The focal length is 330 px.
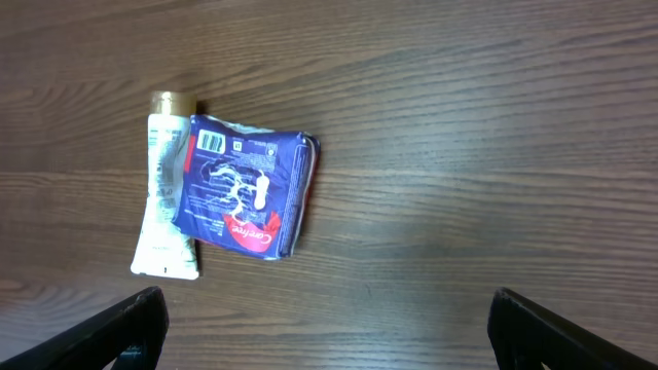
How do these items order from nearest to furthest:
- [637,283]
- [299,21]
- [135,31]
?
1. [637,283]
2. [299,21]
3. [135,31]

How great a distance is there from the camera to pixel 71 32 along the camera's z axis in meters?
0.465

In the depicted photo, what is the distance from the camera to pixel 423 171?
1.077ft

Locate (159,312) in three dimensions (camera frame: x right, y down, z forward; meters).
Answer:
(-0.046, 0.036, 0.092)

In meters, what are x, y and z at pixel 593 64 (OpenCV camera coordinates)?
(0.234, -0.104, 0.289)

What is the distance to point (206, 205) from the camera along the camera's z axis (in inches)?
13.16

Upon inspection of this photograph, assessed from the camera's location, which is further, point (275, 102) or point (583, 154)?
point (275, 102)

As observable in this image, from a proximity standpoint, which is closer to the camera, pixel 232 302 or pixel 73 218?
pixel 232 302

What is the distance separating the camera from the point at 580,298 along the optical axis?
28.9cm

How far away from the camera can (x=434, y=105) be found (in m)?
0.326

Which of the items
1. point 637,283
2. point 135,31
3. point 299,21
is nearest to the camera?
point 637,283

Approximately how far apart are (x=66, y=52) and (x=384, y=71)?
1.478 feet

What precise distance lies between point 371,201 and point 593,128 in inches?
8.10

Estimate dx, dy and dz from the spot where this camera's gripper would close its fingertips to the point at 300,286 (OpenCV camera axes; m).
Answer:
(-0.027, 0.077, 0.268)

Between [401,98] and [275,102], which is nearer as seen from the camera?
[401,98]

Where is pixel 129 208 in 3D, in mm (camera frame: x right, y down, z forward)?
(-257, 32, 432)

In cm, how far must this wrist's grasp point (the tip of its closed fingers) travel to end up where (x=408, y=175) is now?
25.5

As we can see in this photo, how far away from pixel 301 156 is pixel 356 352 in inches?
8.25

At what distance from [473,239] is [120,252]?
429mm

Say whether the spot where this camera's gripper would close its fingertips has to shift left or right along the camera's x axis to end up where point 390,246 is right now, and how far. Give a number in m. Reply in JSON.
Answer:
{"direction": "right", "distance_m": 0.065}

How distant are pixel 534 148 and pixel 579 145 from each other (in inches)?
1.40

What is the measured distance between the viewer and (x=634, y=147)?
0.280 metres

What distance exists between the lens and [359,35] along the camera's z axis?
0.348 metres

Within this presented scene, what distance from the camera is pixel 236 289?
385mm

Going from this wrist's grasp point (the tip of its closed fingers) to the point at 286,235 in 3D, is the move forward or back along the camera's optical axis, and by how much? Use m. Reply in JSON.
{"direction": "forward", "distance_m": 0.224}

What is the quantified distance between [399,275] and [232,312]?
19.8cm

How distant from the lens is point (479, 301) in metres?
0.312
